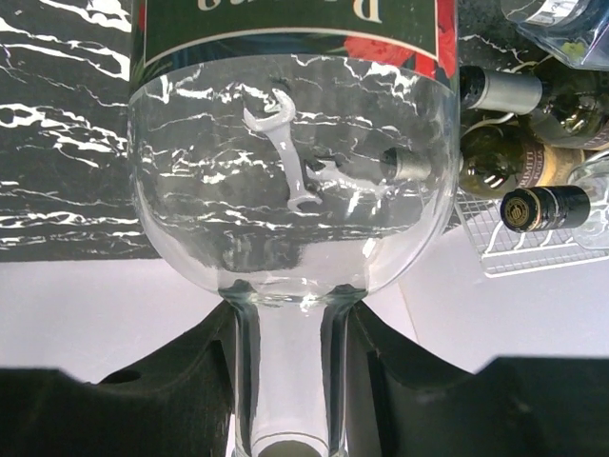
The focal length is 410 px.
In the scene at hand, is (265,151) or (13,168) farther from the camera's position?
(13,168)

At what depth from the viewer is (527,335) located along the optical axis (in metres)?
0.66

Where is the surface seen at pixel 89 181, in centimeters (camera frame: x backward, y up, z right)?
(-36.5, 4.2, -19.3)

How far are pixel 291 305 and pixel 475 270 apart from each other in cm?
71.6

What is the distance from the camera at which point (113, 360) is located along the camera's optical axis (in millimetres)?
508

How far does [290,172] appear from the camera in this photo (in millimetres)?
83

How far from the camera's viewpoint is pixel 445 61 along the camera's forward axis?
0.09m

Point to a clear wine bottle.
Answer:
[291, 190]

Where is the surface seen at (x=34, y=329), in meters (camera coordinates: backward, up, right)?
(-0.480, -0.121, -0.322)

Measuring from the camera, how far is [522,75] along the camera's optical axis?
0.31m

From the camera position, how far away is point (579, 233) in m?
0.31

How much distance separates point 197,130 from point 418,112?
4.6 cm

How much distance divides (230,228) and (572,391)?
68 mm

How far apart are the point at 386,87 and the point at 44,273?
0.55 metres

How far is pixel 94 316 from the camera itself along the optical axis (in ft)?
1.70

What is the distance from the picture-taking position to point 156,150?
9.0cm

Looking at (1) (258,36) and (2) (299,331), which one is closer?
(1) (258,36)

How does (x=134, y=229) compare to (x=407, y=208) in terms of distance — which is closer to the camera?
(x=407, y=208)
